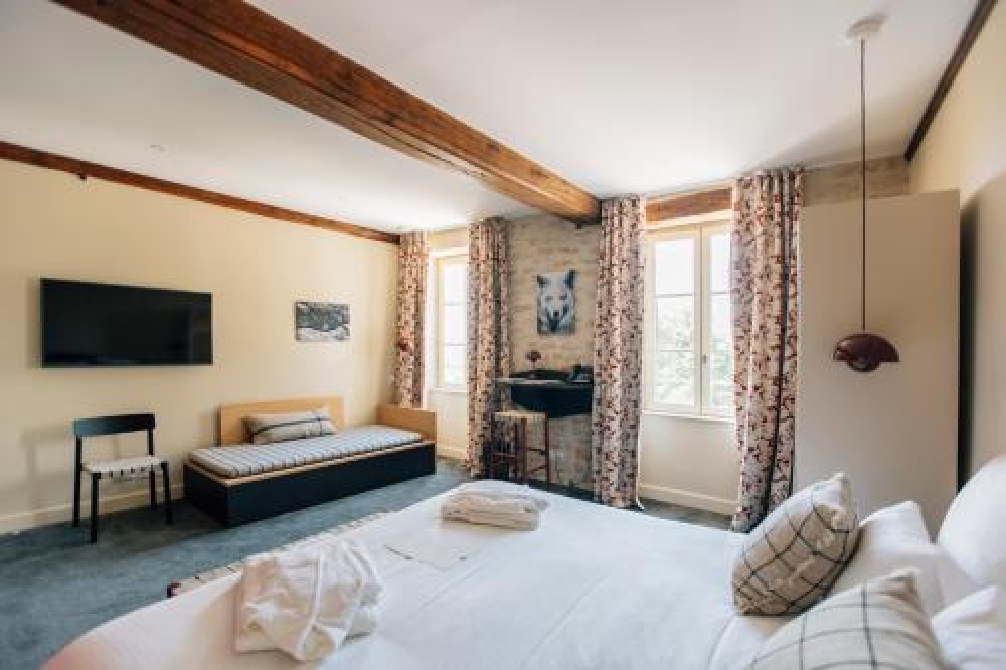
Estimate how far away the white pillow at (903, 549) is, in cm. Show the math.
Opposite edges: (833, 587), (975, 587)
True size ≈ 36.3 cm
Size in pixels = 975 − 833 = 142 px
Focal length ≈ 490 px
Distance = focal length × true size ÷ size in pixels = 490 × 36.3 ÷ 142 = 125.3 cm
